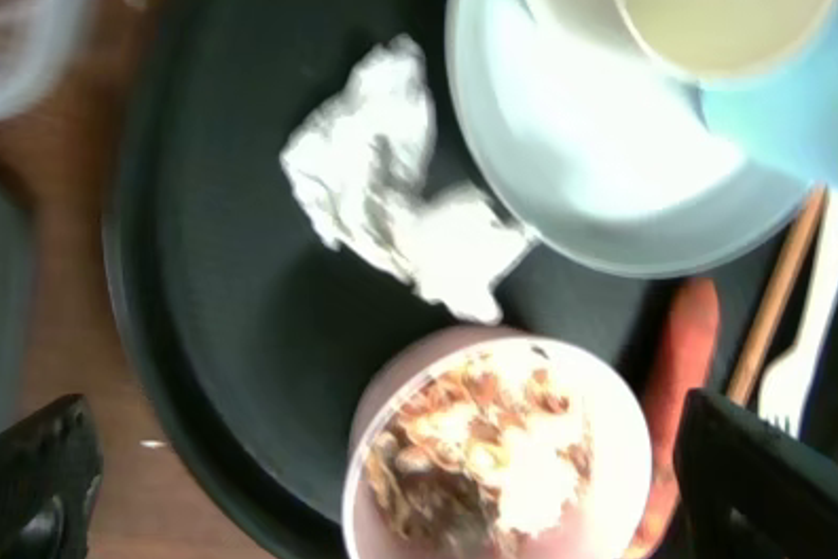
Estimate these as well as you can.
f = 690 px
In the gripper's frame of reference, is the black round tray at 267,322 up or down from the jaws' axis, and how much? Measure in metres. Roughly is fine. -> Move 0.09 metres down.
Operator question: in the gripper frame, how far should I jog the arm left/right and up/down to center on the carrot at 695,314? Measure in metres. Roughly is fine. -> The gripper should go 0.13 metres right and 0.11 metres down.
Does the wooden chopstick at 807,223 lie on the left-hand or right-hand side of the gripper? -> Hmm, right.
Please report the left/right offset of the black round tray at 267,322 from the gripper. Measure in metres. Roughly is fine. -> 0.05 metres left, approximately.
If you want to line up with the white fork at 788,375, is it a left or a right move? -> I'd say right.
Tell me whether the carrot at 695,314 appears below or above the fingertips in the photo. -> The carrot at 695,314 appears above the fingertips in the photo.
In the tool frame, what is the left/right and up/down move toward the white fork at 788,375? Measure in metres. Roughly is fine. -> Go 0.19 metres right and 0.15 metres down.
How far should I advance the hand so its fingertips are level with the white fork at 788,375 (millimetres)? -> Roughly 180 millimetres.
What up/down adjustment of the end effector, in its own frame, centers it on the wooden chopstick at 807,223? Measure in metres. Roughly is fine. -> Move 0.08 metres down.
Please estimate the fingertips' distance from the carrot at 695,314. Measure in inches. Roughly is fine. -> The gap is 9 inches.
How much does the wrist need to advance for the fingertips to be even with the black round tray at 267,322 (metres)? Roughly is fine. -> Estimated 0.15 metres.
